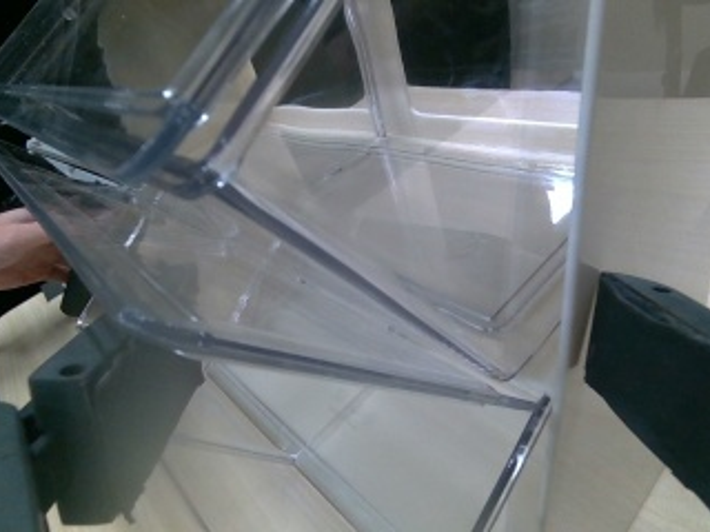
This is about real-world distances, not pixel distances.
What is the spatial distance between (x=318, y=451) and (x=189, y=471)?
8.1 centimetres

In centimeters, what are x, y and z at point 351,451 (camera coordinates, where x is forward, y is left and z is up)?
(26.0, 0.2, -10.0)

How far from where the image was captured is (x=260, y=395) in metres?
0.31

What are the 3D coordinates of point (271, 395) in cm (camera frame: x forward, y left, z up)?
(30.8, 5.3, -8.3)

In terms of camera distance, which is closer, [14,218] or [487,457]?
[487,457]

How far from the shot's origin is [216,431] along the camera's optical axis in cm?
29.9

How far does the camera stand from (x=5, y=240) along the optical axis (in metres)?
0.37

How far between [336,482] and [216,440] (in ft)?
0.29

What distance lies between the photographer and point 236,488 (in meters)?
0.26

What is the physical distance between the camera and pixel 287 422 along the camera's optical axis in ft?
0.94

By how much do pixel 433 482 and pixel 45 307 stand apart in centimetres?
45.8

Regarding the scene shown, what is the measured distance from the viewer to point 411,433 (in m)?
0.26

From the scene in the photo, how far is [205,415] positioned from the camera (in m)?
0.31

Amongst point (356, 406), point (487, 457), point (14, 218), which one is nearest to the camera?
point (487, 457)

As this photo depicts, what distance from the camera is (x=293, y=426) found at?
0.932 ft

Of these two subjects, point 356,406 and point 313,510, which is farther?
point 356,406

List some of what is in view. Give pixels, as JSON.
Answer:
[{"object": "white side wall", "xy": [646, 222]}]

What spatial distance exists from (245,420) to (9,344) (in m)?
0.31
